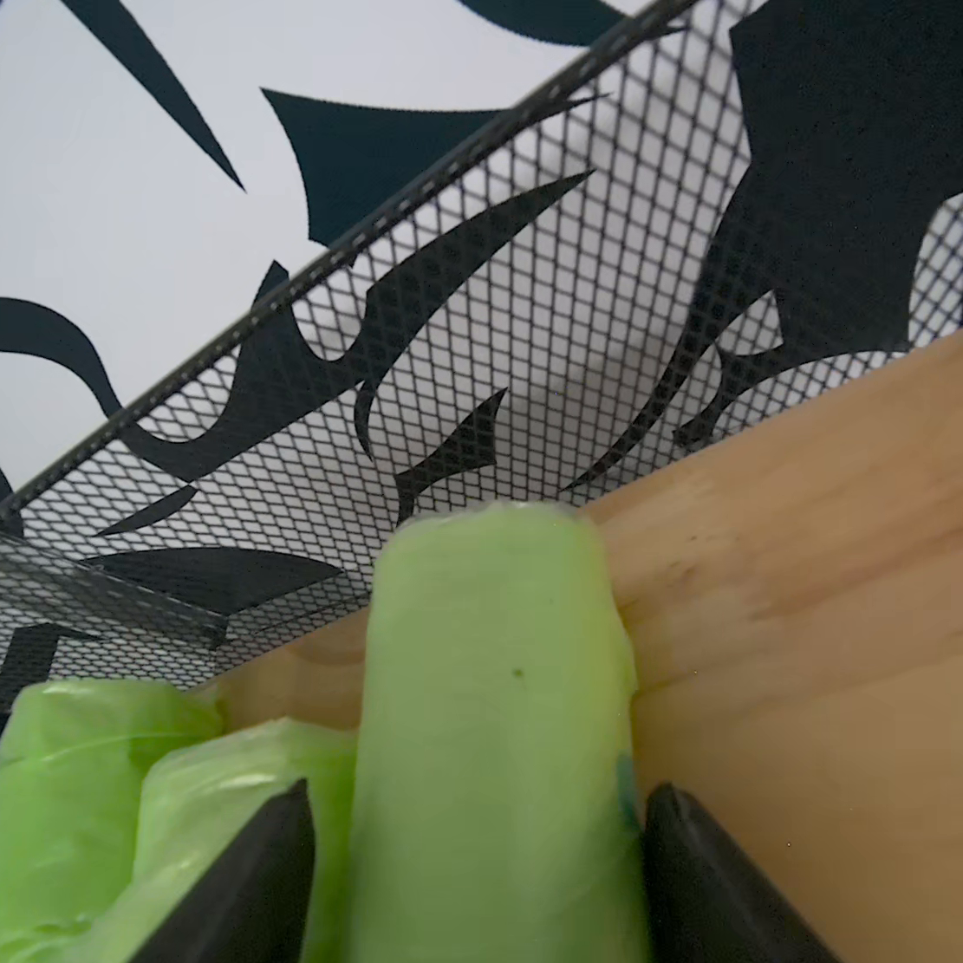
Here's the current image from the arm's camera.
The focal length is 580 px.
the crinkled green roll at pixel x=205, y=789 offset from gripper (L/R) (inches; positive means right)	-1.9
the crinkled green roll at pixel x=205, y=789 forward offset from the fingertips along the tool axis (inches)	0.4
